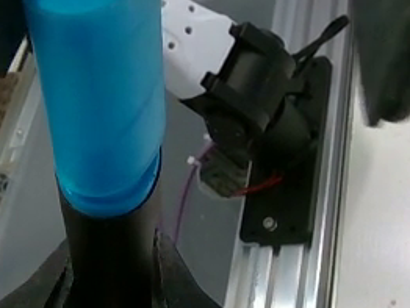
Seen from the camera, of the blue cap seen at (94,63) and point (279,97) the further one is point (279,97).
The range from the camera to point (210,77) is 482 mm.
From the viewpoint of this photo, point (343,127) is 586 mm away.
